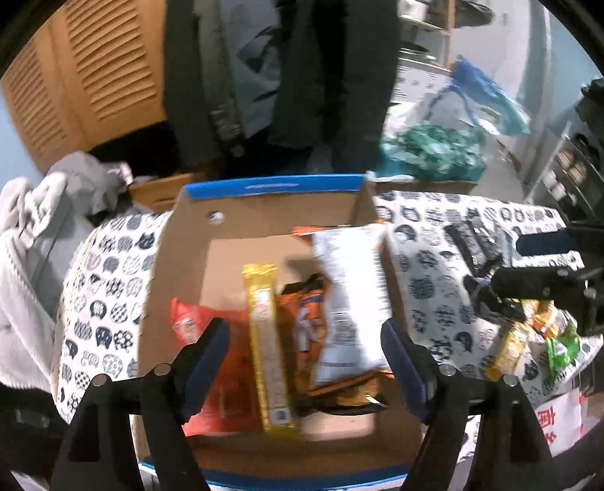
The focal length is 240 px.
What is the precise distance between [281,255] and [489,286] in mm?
297

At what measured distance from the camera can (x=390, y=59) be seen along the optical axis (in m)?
0.336

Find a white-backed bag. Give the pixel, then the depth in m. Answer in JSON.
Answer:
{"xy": [349, 298], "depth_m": 0.168}

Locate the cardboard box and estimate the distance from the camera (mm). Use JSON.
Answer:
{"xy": [188, 243], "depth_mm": 274}

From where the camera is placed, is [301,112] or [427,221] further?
[301,112]

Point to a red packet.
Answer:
(223, 369)

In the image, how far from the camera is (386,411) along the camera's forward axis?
0.615ft

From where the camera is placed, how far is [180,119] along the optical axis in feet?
1.471

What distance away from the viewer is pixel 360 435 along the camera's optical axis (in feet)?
0.644

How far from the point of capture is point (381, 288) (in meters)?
0.166

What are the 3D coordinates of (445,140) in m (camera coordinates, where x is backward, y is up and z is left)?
(-0.448, 0.248, -0.329)

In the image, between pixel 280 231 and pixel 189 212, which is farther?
pixel 280 231

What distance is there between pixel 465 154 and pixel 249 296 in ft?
1.761

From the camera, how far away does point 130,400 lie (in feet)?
0.173

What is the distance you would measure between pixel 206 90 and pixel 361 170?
376 mm

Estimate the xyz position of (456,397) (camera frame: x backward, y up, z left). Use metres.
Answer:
(-0.052, -0.047, -0.048)

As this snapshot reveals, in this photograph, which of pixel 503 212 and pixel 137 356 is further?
pixel 503 212

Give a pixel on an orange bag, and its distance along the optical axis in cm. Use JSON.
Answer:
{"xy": [302, 321], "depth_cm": 20.9}

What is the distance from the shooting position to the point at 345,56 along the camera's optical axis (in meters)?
0.334

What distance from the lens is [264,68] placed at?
427mm

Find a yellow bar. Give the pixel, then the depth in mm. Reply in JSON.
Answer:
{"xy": [266, 345], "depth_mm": 234}

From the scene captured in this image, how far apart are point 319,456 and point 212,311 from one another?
7.78 inches
